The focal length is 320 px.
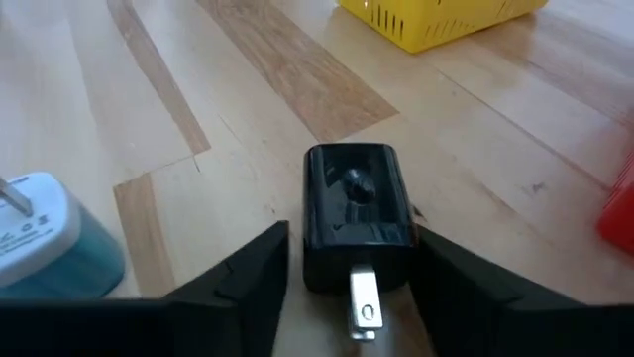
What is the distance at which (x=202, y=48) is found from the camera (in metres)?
0.198

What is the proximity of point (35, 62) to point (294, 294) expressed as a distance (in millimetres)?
208

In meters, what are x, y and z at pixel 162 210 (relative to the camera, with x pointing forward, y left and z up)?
(0.125, 0.060, -0.012)

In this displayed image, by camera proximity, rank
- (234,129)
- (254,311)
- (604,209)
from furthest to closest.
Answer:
(234,129) → (604,209) → (254,311)

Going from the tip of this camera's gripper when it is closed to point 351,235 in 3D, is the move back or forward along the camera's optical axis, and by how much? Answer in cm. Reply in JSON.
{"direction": "back", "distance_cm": 2.6}

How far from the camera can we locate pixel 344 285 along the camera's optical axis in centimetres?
9.7

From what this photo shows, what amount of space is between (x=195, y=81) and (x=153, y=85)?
0.074ft

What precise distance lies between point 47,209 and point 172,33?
0.164 m

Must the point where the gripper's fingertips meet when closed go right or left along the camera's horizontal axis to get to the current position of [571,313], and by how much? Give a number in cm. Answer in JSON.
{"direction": "right", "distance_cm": 2.5}

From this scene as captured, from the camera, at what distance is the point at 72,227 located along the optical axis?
0.287 feet

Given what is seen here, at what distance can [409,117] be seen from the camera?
0.159 m

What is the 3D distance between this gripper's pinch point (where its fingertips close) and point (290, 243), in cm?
2.1

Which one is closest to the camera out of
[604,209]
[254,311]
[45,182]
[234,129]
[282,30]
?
[254,311]

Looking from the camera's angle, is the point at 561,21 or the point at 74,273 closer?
the point at 74,273

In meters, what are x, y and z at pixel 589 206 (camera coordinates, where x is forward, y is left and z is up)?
(0.126, -0.108, -0.010)

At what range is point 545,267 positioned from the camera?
0.364 feet

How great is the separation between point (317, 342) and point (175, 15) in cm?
23.1

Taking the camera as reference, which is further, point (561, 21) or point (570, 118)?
point (561, 21)

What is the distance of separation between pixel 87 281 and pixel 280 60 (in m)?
0.145

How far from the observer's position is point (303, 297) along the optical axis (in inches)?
4.12

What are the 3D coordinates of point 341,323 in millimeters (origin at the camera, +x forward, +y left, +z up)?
(99, -8, -44)

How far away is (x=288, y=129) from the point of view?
0.153 m

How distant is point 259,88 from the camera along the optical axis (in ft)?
0.565

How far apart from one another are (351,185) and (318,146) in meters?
0.020

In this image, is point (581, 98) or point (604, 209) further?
point (581, 98)

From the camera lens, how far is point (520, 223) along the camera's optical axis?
12.2 centimetres

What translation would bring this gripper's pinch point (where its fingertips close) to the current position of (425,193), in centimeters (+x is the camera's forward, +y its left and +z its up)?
(2.1, -3.3, 1.3)
